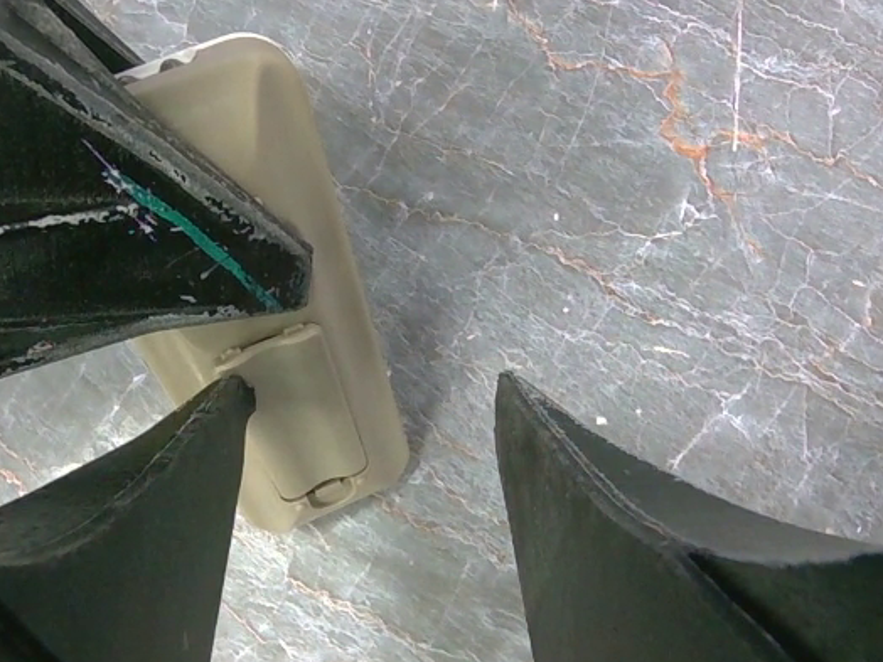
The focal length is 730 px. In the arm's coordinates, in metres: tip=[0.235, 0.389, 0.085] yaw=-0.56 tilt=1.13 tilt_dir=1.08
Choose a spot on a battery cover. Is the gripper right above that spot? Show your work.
Battery cover: at (312, 425)
Going straight down, the gripper lands at: (386, 408)
Gap right in the picture ≈ -0.016 m
Gap up in the picture ≈ -0.005 m
Picture right, in the arm's axes = (cos(yaw), sin(yaw)) = (cos(-0.56), sin(-0.56)) = (0.847, -0.531)
Picture up, in the arm's axes = (-sin(yaw), cos(yaw)) = (0.531, 0.847)
Move = gap right × picture right + gap up × picture up = -0.016 × (0.847, -0.531) + (-0.005) × (0.531, 0.847) = (-0.016, 0.004) m
New position = tip + move = (0.235, 0.389) + (-0.016, 0.004) = (0.219, 0.393) m
Distance to move = √((-0.016)² + 0.004²) = 0.016 m
Lined up (within 0.02 m)? 0.016 < 0.02, so yes
